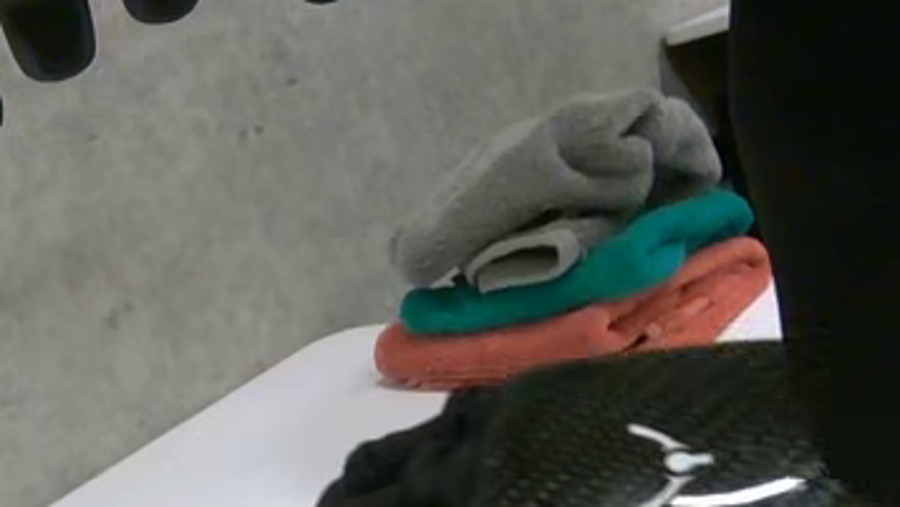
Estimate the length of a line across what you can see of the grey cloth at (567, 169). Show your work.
True span ≈ 19.6 cm
Edges: (405, 224), (702, 125)
Span in the image = √((702 - 405)² + (224 - 125)²) = 313 px
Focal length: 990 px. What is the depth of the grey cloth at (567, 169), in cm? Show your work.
Depth = focal length × true span / span in the image = 990 × 19.6 / 313 = 62.0 cm
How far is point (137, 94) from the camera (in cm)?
83.5
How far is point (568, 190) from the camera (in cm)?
58.3
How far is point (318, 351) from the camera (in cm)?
93.3
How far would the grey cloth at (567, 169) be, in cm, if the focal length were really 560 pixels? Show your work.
Depth = focal length × true span / span in the image = 560 × 19.6 / 313 = 35.1 cm
